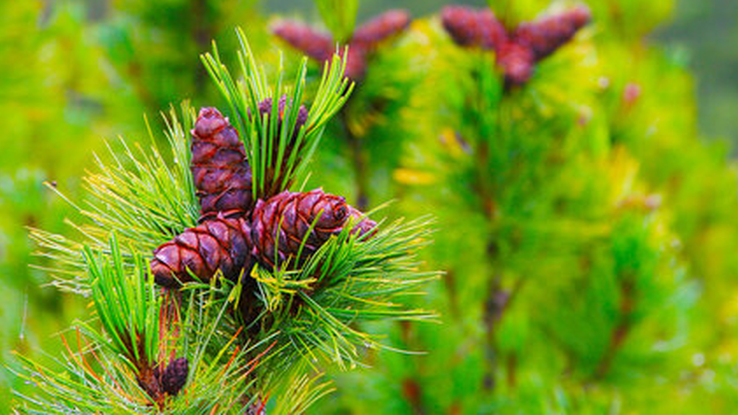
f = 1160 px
distance from camera to the cluster of pine cones at (244,216) in centimetres? A rough figure will do.
46cm
who is bigger, the pine cone at (302,225) or the green pine needle at (346,293)?
The green pine needle
Compute the depth of the green pine needle at (346,293) in camera coordinates. [centimetres] A rough figure will do.
47cm
